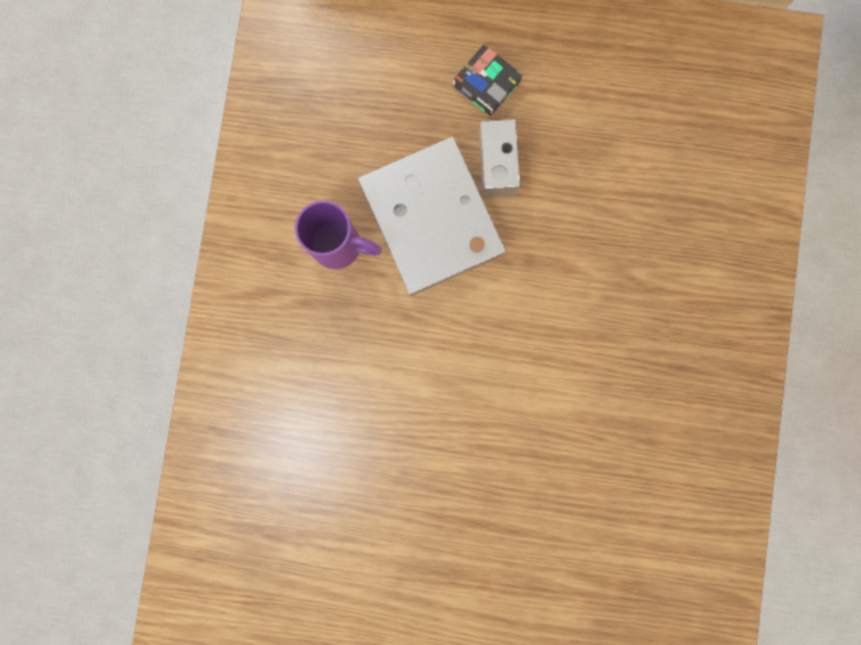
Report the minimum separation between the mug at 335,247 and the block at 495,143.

about 6 inches

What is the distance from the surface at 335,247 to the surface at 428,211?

about 5 inches

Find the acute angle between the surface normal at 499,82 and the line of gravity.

about 0 degrees

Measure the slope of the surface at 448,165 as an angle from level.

about 0 degrees

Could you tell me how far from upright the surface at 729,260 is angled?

about 90 degrees

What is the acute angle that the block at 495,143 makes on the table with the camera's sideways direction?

about 87 degrees

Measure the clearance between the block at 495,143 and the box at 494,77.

about 1 inch

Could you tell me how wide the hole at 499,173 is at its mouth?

about 1 inch

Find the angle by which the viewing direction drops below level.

about 85 degrees

